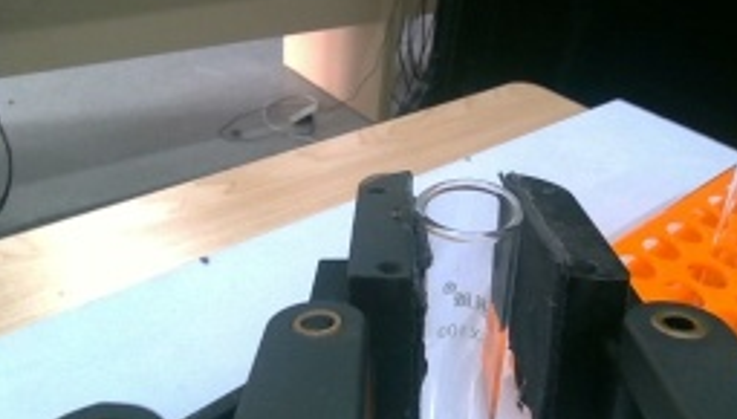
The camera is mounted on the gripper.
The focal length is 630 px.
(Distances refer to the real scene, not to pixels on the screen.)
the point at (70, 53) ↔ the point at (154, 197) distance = 1.133 metres
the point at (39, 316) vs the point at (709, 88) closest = The point at (39, 316)
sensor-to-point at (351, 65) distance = 1.974 metres
